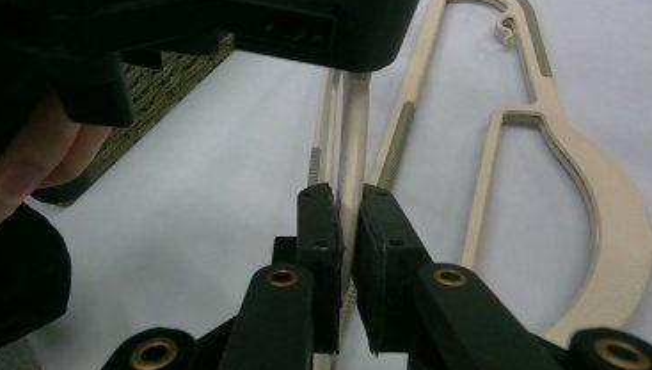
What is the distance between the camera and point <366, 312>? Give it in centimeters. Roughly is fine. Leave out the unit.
9
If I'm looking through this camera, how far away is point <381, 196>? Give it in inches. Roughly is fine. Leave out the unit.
4
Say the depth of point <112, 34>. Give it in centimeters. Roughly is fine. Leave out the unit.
6
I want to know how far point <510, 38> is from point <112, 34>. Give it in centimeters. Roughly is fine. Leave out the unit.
27
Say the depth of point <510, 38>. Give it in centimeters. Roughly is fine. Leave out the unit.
27
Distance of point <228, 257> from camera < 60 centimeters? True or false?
true
